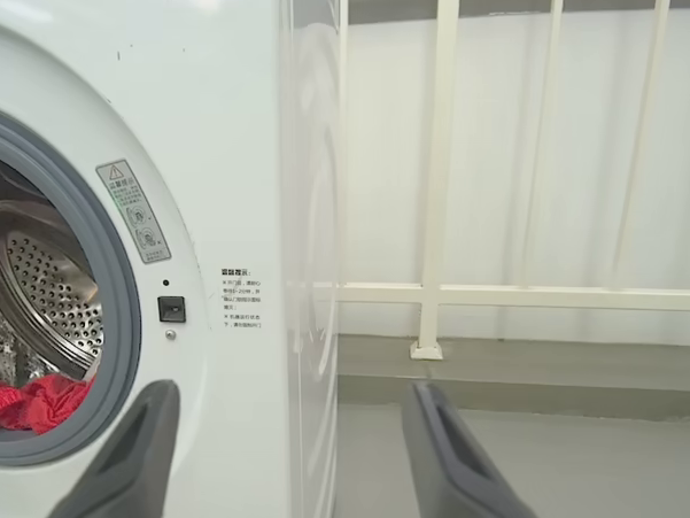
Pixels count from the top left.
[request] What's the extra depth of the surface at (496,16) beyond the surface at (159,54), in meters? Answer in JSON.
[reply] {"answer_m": 0.96}
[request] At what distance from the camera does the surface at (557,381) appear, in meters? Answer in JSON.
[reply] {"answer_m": 1.30}
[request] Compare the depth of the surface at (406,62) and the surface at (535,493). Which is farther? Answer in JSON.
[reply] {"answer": "surface at (406,62)"}
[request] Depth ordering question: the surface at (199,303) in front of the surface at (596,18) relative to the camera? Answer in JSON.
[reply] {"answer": true}
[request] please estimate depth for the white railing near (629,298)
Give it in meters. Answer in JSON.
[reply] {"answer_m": 1.38}
